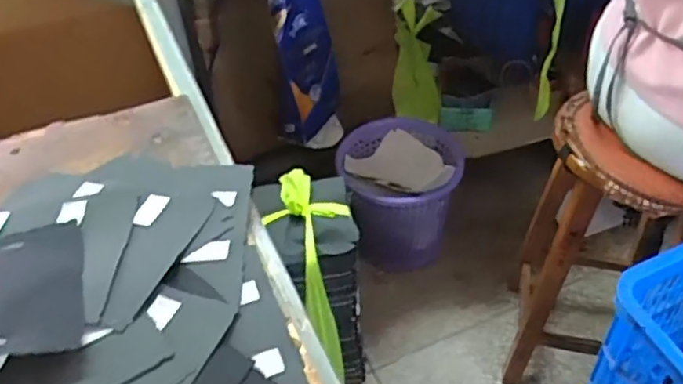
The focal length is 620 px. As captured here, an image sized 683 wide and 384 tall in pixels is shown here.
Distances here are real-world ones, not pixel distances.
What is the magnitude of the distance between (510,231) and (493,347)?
13.09 inches

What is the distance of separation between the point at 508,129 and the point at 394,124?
0.981ft

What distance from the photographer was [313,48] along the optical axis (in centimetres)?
148.6

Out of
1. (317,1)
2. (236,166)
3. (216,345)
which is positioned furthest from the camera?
(317,1)

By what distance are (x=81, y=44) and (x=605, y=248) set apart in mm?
1255

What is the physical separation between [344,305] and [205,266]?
624 millimetres

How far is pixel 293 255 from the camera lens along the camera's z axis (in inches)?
41.17

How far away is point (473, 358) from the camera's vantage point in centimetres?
134.0

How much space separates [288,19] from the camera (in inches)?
54.34

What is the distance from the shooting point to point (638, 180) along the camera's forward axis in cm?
82.0

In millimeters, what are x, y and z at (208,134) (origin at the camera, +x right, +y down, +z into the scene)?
(-146, -64, 708)

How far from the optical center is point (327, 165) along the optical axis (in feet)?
5.14

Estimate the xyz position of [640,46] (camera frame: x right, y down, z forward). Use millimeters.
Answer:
(388, -189, 773)

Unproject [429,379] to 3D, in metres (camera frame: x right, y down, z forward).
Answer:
(0.188, 0.400, 1.310)

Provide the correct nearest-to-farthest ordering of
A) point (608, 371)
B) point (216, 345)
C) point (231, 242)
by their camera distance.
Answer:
point (216, 345) → point (231, 242) → point (608, 371)

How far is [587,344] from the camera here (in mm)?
1169

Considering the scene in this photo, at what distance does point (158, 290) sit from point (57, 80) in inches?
35.97

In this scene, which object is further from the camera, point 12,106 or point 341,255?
point 12,106

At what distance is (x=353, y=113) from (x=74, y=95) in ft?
2.60

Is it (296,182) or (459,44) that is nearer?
(296,182)

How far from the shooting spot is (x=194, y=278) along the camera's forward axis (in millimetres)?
522

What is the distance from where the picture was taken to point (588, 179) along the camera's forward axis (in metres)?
0.86

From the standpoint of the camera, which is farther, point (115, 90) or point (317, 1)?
point (317, 1)
